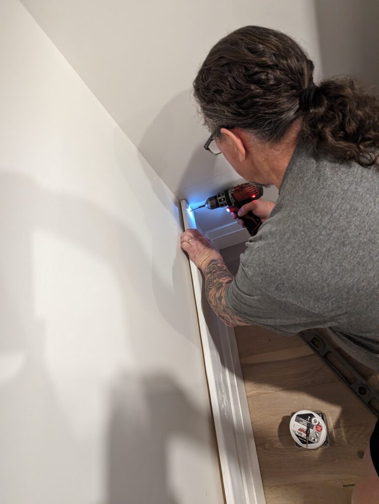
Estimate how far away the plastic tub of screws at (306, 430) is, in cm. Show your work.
Edges: (289, 429), (328, 429)
True size ≈ 13.3 cm
Size in the image = 328 - 289 = 39 px
Focal length ≈ 330 px
Distance = focal length × true size / size in the image = 330 × 13.3 / 39 = 112.5 cm
